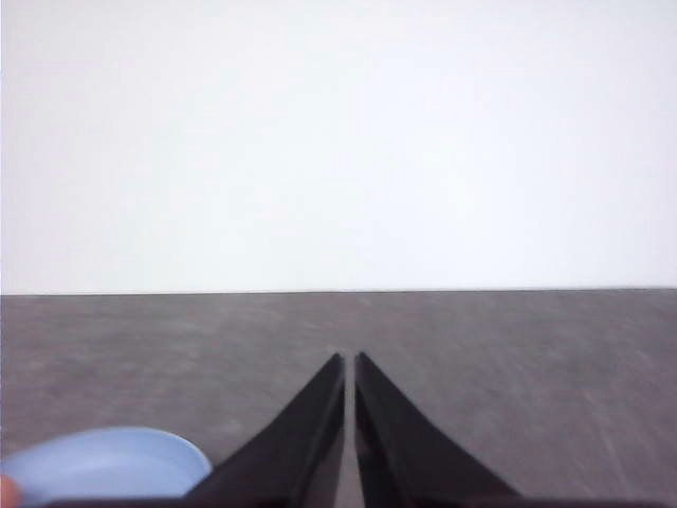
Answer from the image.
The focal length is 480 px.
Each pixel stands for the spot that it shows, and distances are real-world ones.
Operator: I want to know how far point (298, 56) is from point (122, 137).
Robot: 27.8 cm
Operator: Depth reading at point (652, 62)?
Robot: 63.2 cm
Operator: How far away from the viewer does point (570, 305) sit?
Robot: 68.0 cm
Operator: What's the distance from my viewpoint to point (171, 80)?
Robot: 66.2 cm
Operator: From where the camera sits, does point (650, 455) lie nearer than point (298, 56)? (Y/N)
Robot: Y
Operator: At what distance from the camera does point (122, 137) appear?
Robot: 68.7 cm
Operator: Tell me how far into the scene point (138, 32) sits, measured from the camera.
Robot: 64.5 cm
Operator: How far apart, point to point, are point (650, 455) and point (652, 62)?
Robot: 50.5 cm
